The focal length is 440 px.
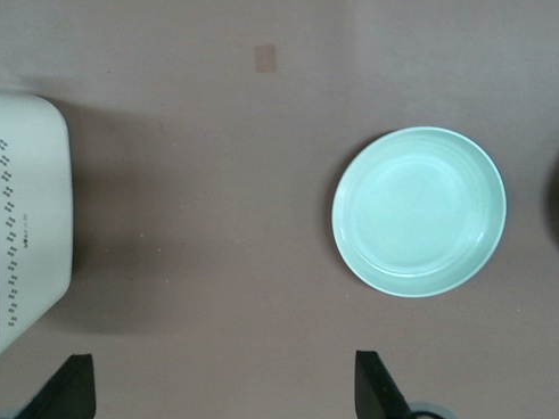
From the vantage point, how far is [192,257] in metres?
0.529

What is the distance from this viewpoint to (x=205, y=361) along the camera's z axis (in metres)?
0.559

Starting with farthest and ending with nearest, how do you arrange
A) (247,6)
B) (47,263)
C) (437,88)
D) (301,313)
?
(301,313)
(437,88)
(247,6)
(47,263)

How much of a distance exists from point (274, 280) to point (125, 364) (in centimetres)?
22.0

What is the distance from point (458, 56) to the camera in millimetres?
498

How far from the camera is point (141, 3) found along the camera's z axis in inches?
18.34

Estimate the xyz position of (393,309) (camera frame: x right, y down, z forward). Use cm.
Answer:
(14.0, 12.3, 55.7)

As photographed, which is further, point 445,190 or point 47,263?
point 445,190

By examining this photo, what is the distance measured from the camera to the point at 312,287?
0.545m

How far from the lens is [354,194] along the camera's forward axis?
51.2 cm

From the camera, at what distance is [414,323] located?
0.563m

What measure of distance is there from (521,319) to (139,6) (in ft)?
1.933

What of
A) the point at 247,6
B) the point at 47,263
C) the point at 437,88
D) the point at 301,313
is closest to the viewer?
the point at 47,263

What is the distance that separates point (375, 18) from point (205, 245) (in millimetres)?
322

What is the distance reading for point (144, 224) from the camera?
1.698 feet

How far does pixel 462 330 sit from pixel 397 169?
22.6 centimetres

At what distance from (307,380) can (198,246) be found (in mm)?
224

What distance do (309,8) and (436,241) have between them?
12.04 inches

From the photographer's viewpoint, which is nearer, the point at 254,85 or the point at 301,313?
the point at 254,85

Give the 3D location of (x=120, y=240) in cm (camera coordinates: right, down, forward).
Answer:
(-19.1, 3.7, 52.0)

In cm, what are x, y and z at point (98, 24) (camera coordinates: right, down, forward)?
(-20.0, -20.4, 46.8)

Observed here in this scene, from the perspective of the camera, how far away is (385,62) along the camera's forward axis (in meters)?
0.495

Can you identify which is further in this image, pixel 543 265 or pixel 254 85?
pixel 543 265
